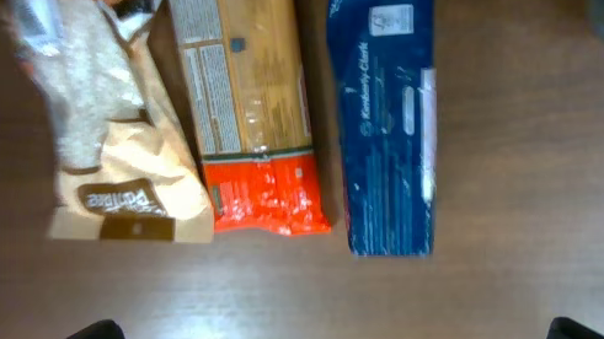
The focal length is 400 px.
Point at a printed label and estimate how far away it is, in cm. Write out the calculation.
Location: (390, 16)
Edge pixels: (369, 21), (413, 19)
Size in pixels = √((413 − 369)² + (21 − 19)²) = 44 px
Physical size ≈ 2.3 cm
Depth = focal length × physical size / size in pixels = 400 × 2.3 / 44 = 20.9 cm
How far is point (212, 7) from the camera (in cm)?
26.2
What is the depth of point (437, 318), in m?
0.337
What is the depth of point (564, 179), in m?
0.290
